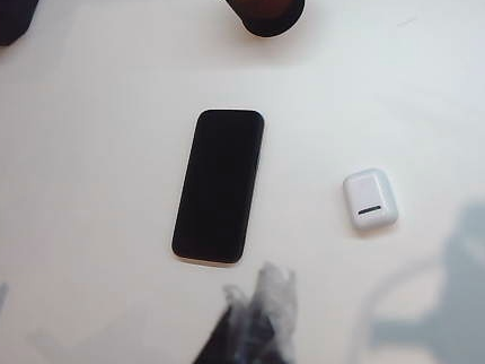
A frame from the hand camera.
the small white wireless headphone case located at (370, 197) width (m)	0.043
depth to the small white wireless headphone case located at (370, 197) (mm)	478
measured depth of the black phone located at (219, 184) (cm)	55.0
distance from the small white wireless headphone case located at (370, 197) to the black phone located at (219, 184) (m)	0.168
